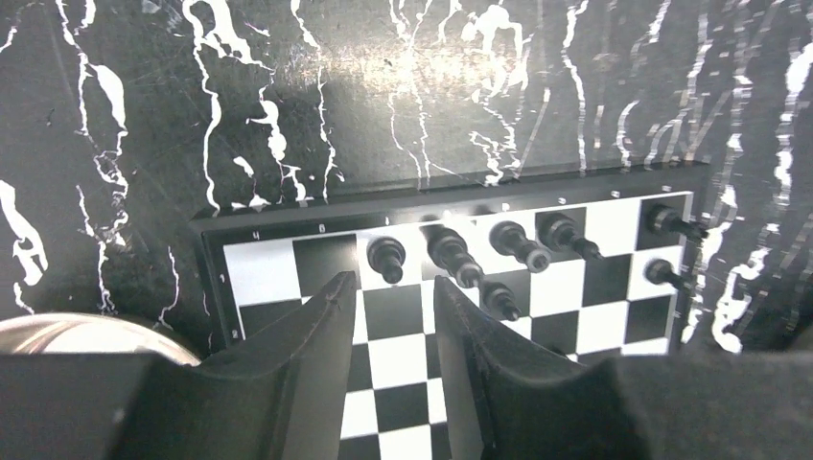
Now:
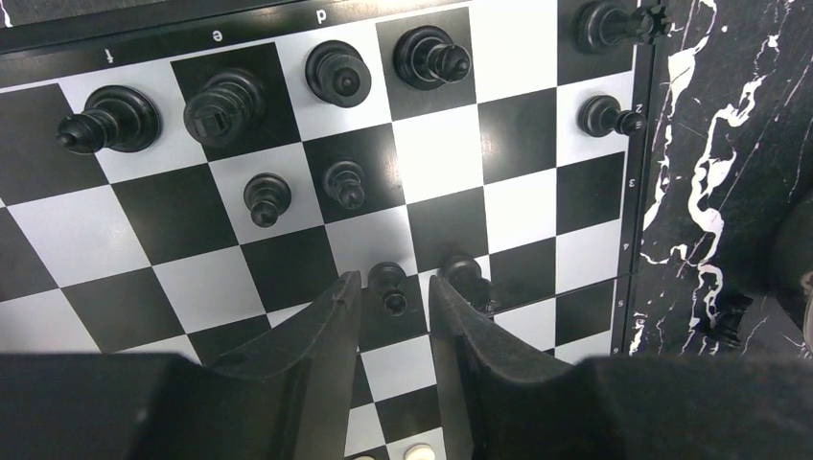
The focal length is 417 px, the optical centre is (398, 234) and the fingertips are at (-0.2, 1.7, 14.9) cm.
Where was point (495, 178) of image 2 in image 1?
[588, 304]
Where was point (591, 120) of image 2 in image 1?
[652, 273]
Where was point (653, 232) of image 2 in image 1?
[689, 347]
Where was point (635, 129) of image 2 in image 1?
[684, 289]
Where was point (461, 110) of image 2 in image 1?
[574, 262]
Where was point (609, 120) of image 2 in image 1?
[664, 275]
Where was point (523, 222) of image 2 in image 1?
[602, 334]
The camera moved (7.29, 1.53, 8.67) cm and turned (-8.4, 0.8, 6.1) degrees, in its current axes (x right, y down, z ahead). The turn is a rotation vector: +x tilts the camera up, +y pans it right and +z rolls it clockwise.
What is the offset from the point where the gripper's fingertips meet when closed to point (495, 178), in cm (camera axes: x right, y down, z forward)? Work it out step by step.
Same point in image 1: (588, 304)
Lens distortion: small
Without the rotation = (588, 304) rotated by (8.4, -0.8, -6.1) degrees = (582, 222)
Disparity in x = 582 - 495 = 87 px
Pixels from centre = 582 - 398 = 184 px
Depth = (focal length * move right - pixels from centre * move ahead) / disparity = (417 * 7.29 - 184 * 8.67) / 87 = (3039.93 - 1595.28) / 87 = 1444.65 / 87 = 16.6 cm
Right of the camera = (x - centre x) * depth / focal length = (495 - 398) * 16.6 / 417 = 3.9 cm
Down from the camera = (y - centre y) * depth / focal length = (178 - 234) * 16.6 / 417 = -2.2 cm
From the fingertips = (right, down, depth) - fingertips = (3.9, -2.2, 16.6) - (-0.2, 1.7, 14.9) = (4.1, -3.9, 1.7) cm
Between the fingers? no
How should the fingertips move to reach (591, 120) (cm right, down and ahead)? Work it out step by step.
Same point in image 1: (652, 273)
Lens distortion: small
Without the rotation = (652, 273) rotated by (8.4, -0.8, -6.1) degrees = (644, 185)
Disparity in y = 185 - 120 = 65 px
Pixels from centre = 185 - 234 = -49 px
Depth = (focal length * move down - pixels from centre * move ahead) / disparity = (417 * 1.53 - (-49) * 8.67) / 65 = (638.01 - (-424.83)) / 65 = 1062.84 / 65 = 16.4 cm
Right of the camera = (x - centre x) * depth / focal length = (591 - 398) * 16.4 / 417 = 7.6 cm
Down from the camera = (y - centre y) * depth / focal length = (120 - 234) * 16.4 / 417 = -4.5 cm
From the fingertips = (right, down, depth) - fingertips = (7.6, -4.5, 16.4) - (-0.2, 1.7, 14.9) = (7.8, -6.2, 1.5) cm
Between the fingers? no
